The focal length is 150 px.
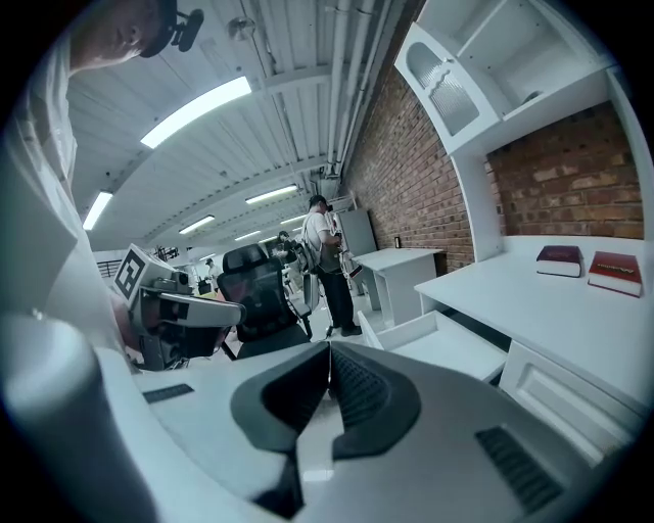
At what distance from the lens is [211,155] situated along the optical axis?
1.67 meters

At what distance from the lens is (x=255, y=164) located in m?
2.36

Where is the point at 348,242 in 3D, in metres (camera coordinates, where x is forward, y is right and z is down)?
(2.562, 0.321, -0.339)

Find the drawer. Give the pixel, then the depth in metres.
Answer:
[439, 346], 0.442 metres

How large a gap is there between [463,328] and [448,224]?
3.013 ft

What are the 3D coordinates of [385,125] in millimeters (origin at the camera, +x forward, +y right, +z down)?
(1240, 583, -1440)

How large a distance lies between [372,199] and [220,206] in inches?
128.45

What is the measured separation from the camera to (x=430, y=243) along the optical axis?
127.1cm

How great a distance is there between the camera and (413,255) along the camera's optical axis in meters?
1.20

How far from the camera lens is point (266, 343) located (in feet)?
3.13

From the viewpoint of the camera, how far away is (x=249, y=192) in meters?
3.01

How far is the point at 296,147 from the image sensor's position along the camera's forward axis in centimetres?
230.2

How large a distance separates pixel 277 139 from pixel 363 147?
1.32 m

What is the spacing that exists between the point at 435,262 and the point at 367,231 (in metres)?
1.43

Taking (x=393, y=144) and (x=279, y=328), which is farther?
(x=393, y=144)

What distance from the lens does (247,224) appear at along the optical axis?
3.66 meters

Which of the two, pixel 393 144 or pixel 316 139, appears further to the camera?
pixel 316 139

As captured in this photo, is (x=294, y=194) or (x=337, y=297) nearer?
(x=337, y=297)
